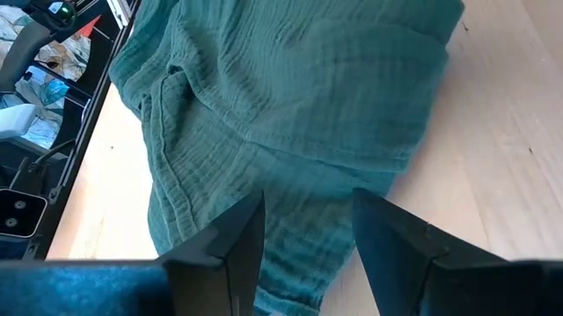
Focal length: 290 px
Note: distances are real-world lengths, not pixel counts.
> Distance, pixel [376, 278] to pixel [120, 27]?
52.5 cm
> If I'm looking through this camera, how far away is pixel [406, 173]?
15.0 cm
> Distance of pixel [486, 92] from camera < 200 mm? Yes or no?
yes
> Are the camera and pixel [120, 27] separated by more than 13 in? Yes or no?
yes
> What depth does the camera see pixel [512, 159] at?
12.8 cm
